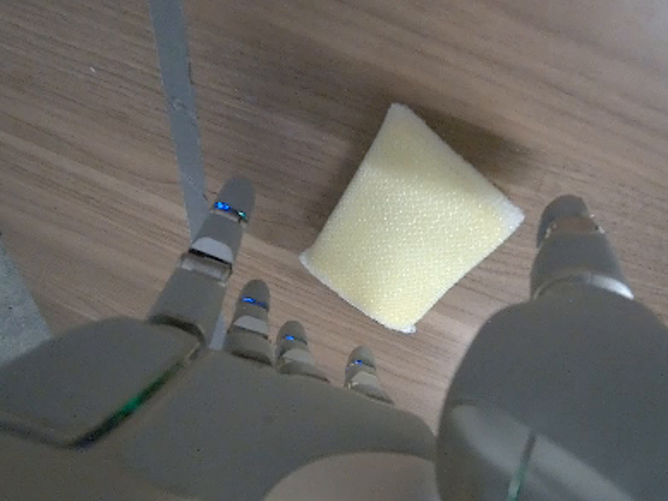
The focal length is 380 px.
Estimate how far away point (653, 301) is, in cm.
18.7
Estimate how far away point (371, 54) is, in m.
0.16
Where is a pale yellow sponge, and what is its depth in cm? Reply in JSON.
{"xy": [412, 217], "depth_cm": 17.7}
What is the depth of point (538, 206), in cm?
17.8
